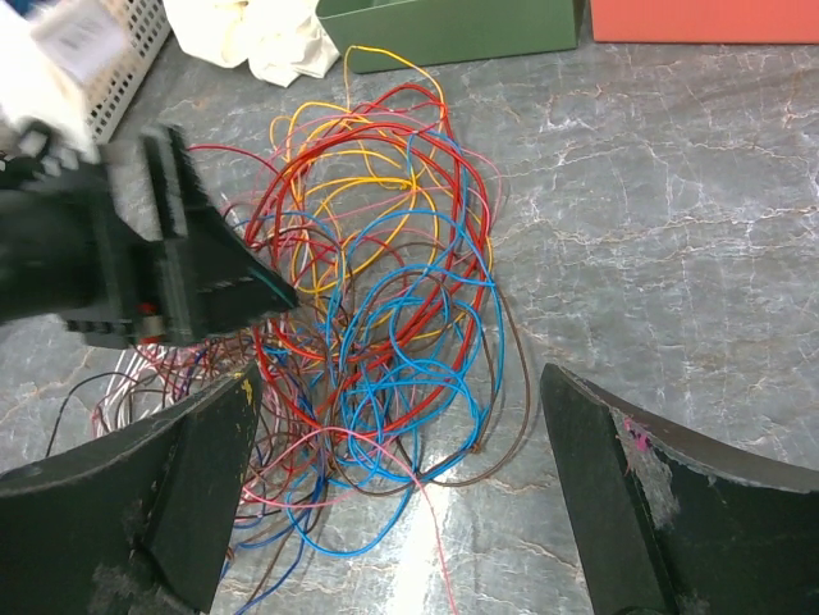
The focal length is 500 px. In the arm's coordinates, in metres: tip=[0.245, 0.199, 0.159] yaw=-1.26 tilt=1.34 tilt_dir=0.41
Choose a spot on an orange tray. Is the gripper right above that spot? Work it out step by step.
Orange tray: at (618, 19)
Spot straight below the gripper: (505, 455)
Gap right in the image: about 0.106 m
Gap up in the image: about 0.264 m
Image right, in the arm's axes = (cos(yaw), sin(yaw)) = (cos(-1.26), sin(-1.26)) = (0.306, -0.952)
Image up, in the arm's axes = (-sin(yaw), cos(yaw)) = (0.952, 0.306)
Move = gap right * image right + gap up * image up = 0.106 * (0.306, -0.952) + 0.264 * (0.952, 0.306) = (0.284, -0.020) m
Goal = tip + move = (0.245, 0.199) + (0.284, -0.020) = (0.529, 0.179) m
Distance to move = sqrt(0.284^2 + (-0.020)^2) = 0.285 m
Lined up (within 0.02 m)? 0.285 >= 0.02, so no
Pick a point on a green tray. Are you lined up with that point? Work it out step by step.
Green tray: at (425, 31)
Spot straight below the gripper: (505, 455)
Gap right in the image: about -0.022 m
Gap up in the image: about 0.301 m
Image right, in the arm's axes = (cos(yaw), sin(yaw)) = (cos(-1.26), sin(-1.26)) = (0.306, -0.952)
Image up, in the arm's axes = (-sin(yaw), cos(yaw)) = (0.952, 0.306)
Move = gap right * image right + gap up * image up = -0.022 * (0.306, -0.952) + 0.301 * (0.952, 0.306) = (0.280, 0.113) m
Goal = tip + move = (0.245, 0.199) + (0.280, 0.113) = (0.525, 0.312) m
Distance to move = sqrt(0.280^2 + 0.113^2) = 0.302 m
Lined up (within 0.02 m)? 0.302 >= 0.02, so no
